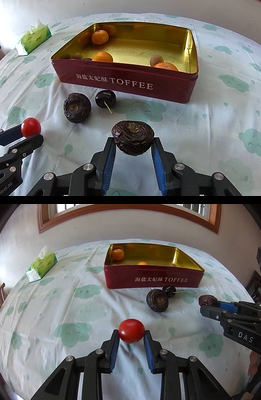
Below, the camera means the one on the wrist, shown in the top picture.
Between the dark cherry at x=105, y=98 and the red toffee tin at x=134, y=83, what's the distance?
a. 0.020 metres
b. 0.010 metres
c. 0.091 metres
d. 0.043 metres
d
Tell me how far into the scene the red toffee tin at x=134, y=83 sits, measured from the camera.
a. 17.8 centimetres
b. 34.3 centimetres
a
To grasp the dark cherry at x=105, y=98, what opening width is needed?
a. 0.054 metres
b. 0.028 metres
b
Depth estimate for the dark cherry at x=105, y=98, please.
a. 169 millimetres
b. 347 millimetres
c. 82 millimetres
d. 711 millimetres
a
